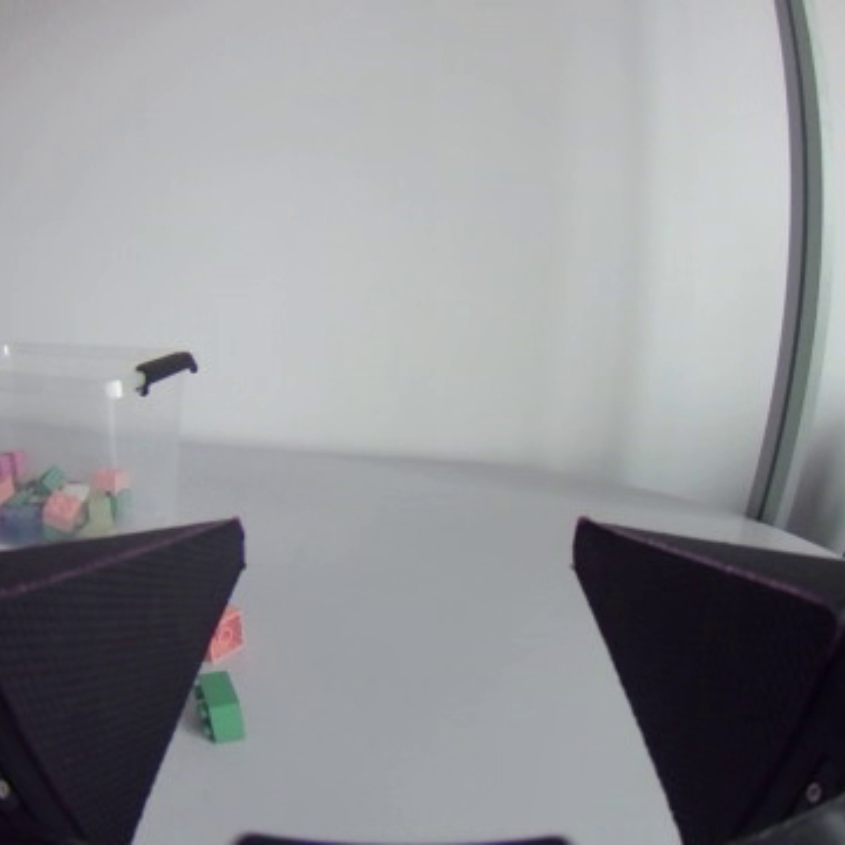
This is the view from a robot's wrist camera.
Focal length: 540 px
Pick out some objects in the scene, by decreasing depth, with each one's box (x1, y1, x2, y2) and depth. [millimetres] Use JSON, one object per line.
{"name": "green toy block", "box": [87, 491, 115, 530], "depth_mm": 388}
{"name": "pink toy block", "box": [42, 493, 84, 533], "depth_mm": 387}
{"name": "pink toy block", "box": [207, 606, 244, 662], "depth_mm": 328}
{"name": "green toy block", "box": [195, 671, 246, 744], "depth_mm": 242}

